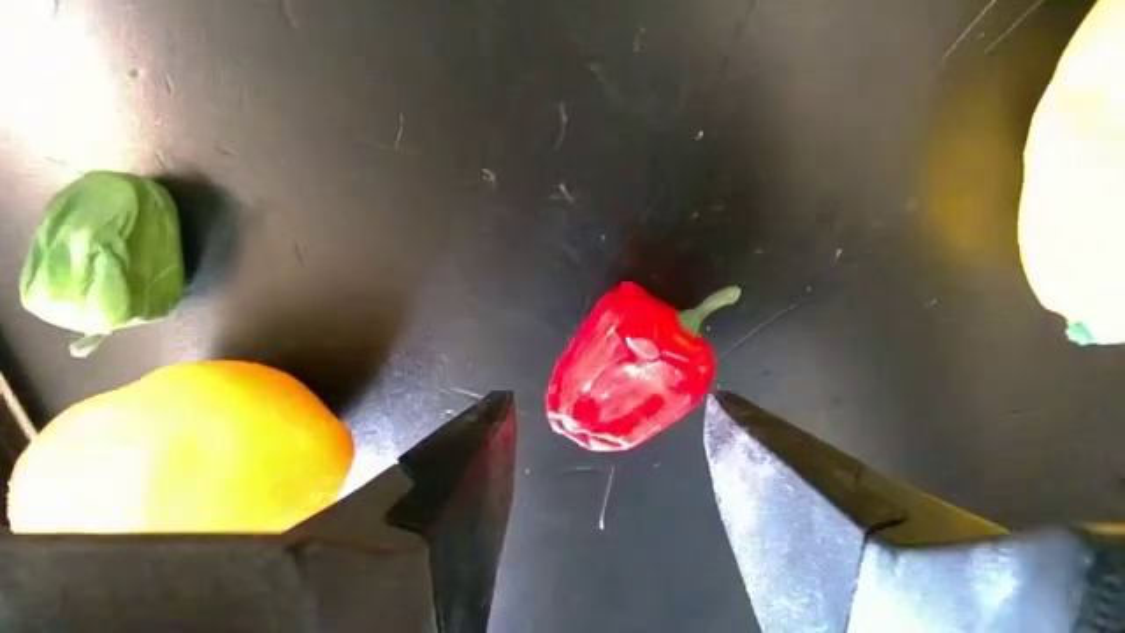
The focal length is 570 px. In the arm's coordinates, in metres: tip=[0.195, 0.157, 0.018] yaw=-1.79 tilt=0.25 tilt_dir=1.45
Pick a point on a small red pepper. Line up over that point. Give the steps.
Small red pepper: pixel (628, 373)
Where the gripper would land: (618, 420)
Gap right in the image ≈ 0.002 m
Gap up in the image ≈ 0.012 m
Image right, in the arm's axes = (cos(yaw), sin(yaw)) = (cos(-1.79), sin(-1.79)) = (-0.217, -0.976)
Image up, in the arm's axes = (-sin(yaw), cos(yaw)) = (0.976, -0.217)
Move = gap right · image right + gap up · image up = 0.002 · (-0.217, -0.976) + 0.012 · (0.976, -0.217) = (0.011, -0.005) m
Target = tip + move = (0.195, 0.157) + (0.011, -0.005) = (0.206, 0.152) m
Distance to move = √(0.011² + (-0.005)²) = 0.012 m
Lined up already (within 0.02 m)? 0.012 < 0.02, so yes
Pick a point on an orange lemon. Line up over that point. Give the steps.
Orange lemon: pixel (176, 445)
Where the gripper would land: (618, 420)
Gap right in the image ≈ -0.085 m
Gap up in the image ≈ -0.006 m
Image right, in the arm's axes = (cos(yaw), sin(yaw)) = (cos(-1.79), sin(-1.79)) = (-0.217, -0.976)
Image up, in the arm's axes = (-sin(yaw), cos(yaw)) = (0.976, -0.217)
Move = gap right · image right + gap up · image up = -0.085 · (-0.217, -0.976) + (-0.006) · (0.976, -0.217) = (0.013, 0.084) m
Target = tip + move = (0.195, 0.157) + (0.013, 0.084) = (0.208, 0.241) m
Distance to move = √(0.013² + 0.084²) = 0.085 m
Lined up already (within 0.02 m)? 0.085 ≥ 0.02, so no
